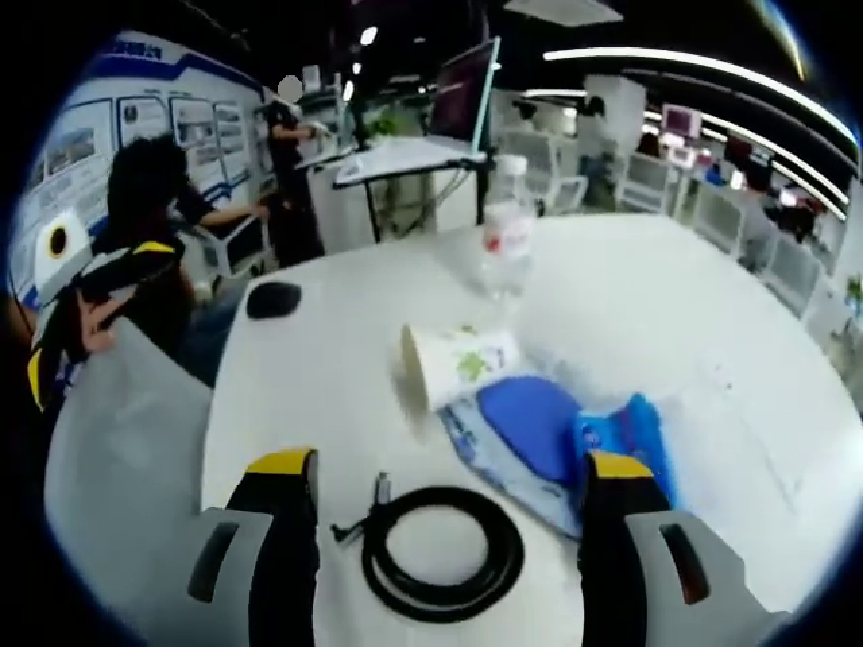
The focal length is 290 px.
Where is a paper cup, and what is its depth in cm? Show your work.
Pixel: (451, 364)
Endpoints: (461, 329), (461, 396)
Size in pixels = 396 − 329 = 67 px
Real size ≈ 5.2 cm
Depth = focal length × real size / size in pixels = 290 × 5.2 / 67 = 22.5 cm
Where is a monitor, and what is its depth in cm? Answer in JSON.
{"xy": [460, 108], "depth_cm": 44.9}
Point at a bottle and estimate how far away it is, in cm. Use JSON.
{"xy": [510, 212], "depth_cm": 28.4}
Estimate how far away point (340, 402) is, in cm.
25.5
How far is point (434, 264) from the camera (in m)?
0.438
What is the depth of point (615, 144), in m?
2.451
